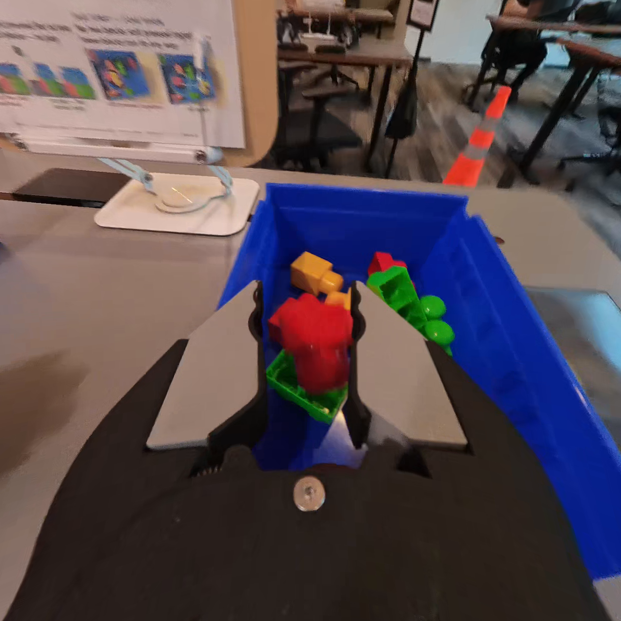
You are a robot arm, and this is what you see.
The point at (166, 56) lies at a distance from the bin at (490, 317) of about 36.3 centimetres.
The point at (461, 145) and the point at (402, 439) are 333.7 centimetres apart.
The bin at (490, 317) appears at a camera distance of 22.0 centimetres.
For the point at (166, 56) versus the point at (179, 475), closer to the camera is the point at (179, 475).
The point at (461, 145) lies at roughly 260.4 centimetres from the camera.
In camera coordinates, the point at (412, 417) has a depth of 6.8 centimetres.
